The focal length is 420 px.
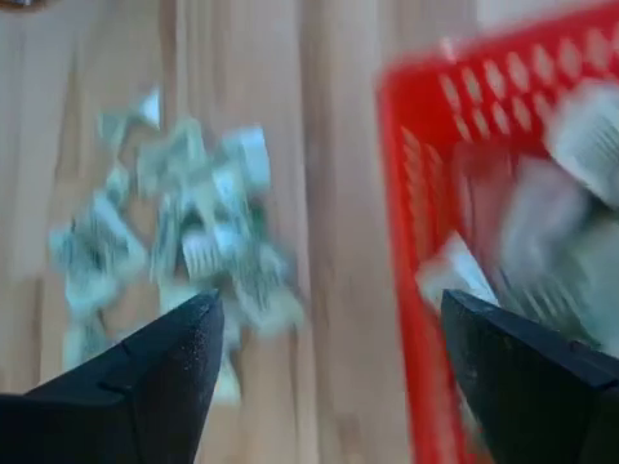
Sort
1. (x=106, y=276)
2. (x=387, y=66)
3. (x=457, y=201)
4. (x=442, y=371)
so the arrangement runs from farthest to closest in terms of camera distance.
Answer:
(x=106, y=276) > (x=387, y=66) > (x=457, y=201) > (x=442, y=371)

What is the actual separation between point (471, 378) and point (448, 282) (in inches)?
1.66

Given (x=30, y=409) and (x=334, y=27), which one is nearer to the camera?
(x=30, y=409)

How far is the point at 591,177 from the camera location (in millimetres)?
133

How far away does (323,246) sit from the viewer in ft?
0.669

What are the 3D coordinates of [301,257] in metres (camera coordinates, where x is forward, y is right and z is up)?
(0.209, -0.004, -0.013)

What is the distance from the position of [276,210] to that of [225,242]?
0.033m

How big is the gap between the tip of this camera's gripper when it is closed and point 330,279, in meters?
0.091

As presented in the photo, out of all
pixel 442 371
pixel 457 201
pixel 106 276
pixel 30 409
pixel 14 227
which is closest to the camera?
pixel 30 409

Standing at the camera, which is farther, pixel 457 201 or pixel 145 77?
pixel 145 77

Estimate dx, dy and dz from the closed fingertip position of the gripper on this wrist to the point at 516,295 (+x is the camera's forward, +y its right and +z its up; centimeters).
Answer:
(3.0, 6.0, -0.2)

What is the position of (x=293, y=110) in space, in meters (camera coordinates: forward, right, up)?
(0.221, -0.009, 0.064)

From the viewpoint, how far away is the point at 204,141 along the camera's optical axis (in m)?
0.238

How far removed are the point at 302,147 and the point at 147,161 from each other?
0.353 feet

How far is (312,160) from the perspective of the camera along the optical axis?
21.2 centimetres

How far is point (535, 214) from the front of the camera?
0.488ft

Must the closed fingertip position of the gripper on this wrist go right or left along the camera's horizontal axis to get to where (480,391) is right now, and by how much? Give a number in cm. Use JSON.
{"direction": "right", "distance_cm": 2.8}

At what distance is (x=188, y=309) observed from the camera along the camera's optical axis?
3.61 inches

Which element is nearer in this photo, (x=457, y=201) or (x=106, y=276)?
(x=457, y=201)

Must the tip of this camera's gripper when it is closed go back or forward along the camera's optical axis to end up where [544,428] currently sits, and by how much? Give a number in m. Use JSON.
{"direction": "back", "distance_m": 0.039}

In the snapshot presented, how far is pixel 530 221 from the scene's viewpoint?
0.491ft

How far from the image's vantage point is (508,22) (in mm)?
178

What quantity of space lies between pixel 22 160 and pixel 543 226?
37.3 centimetres

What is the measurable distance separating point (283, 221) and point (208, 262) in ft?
0.155

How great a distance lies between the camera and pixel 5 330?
0.318m

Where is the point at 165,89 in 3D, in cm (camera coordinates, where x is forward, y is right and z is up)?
(26.6, -9.3, 9.2)

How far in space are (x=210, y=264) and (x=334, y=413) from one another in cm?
9.8
